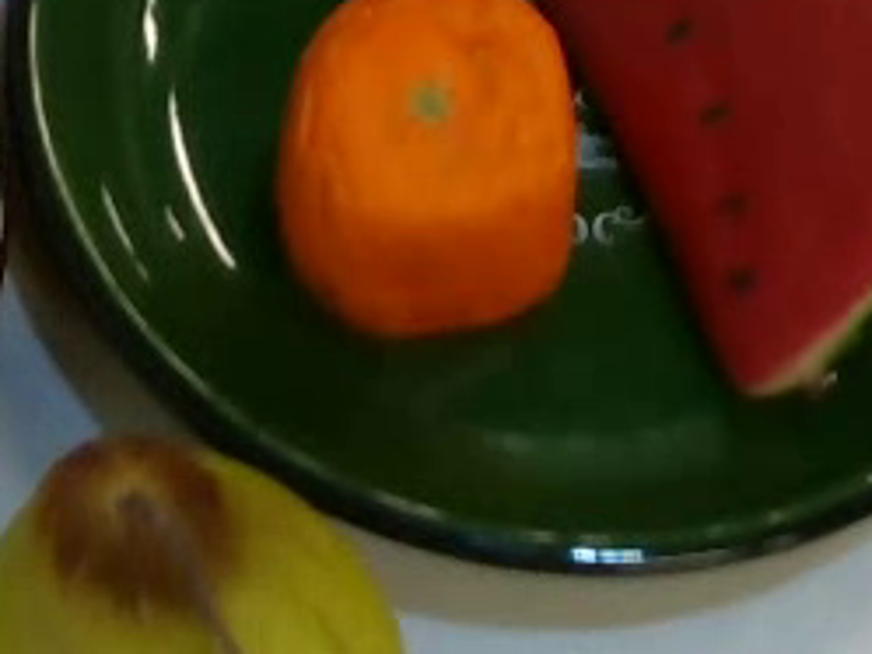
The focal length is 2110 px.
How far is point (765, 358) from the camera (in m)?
0.417
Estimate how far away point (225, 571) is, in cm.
32.4
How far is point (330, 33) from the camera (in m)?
0.403
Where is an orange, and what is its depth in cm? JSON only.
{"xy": [425, 187], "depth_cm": 38.8}
